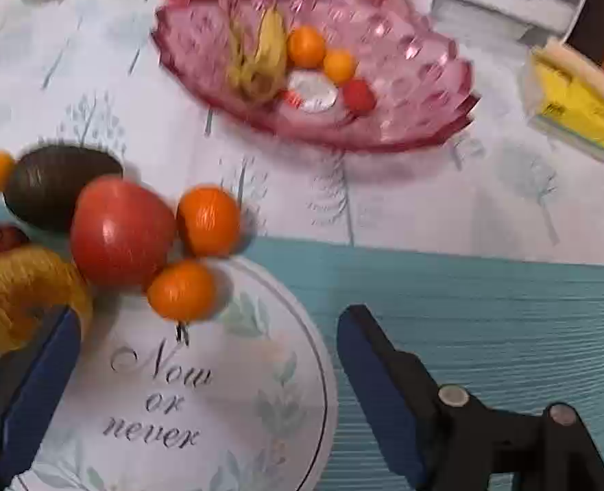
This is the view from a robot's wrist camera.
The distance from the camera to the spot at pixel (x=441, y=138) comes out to 26.6 centimetres.
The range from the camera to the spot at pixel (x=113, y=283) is 20.5 centimetres.
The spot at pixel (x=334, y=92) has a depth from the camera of 37.0 centimetres.
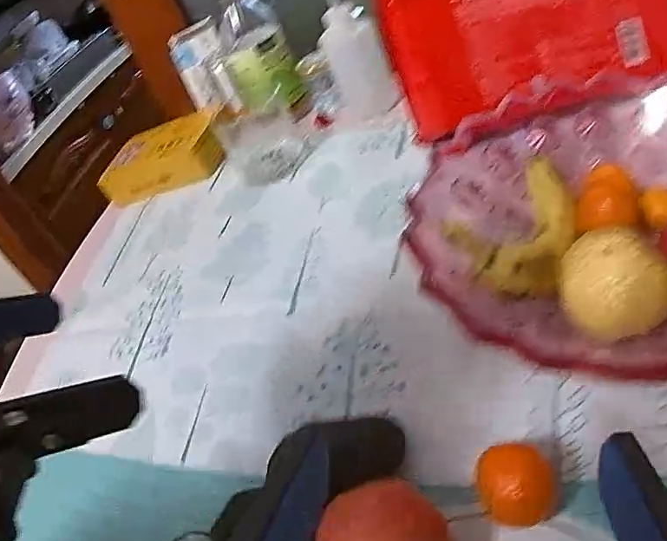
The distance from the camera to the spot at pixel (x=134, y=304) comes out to 51.5 centimetres.
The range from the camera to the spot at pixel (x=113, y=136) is 158.3 centimetres.
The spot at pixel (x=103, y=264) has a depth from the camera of 60.5 centimetres.
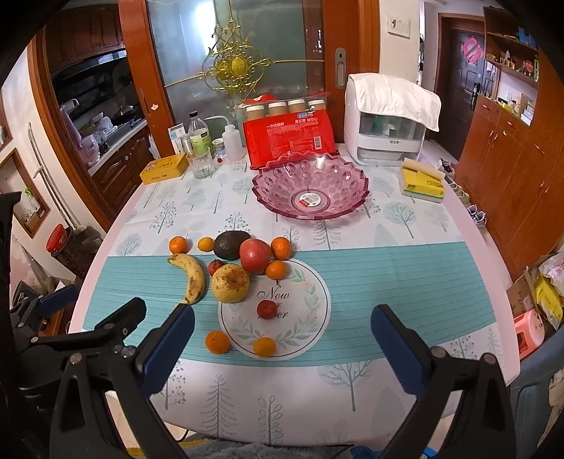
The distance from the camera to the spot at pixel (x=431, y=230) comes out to 44.7 centimetres.
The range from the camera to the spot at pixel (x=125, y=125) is 126.1 centimetres.
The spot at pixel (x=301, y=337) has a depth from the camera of 33.1 centimetres.
